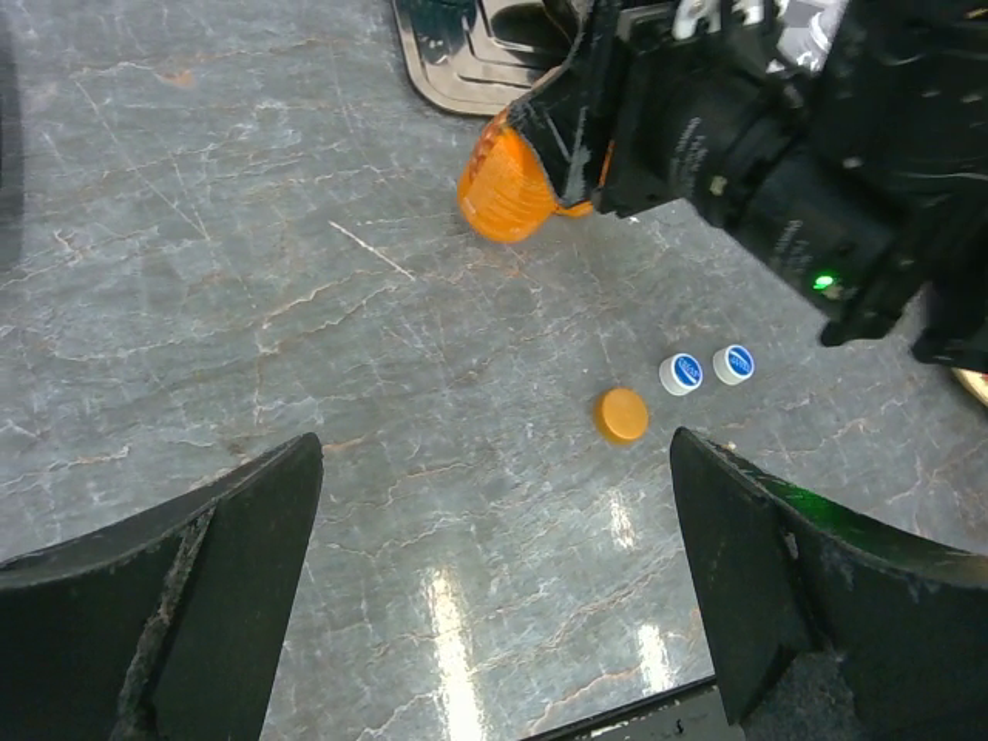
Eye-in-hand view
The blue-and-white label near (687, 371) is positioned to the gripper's right.
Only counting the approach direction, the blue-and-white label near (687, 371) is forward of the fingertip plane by 21.3 centimetres.
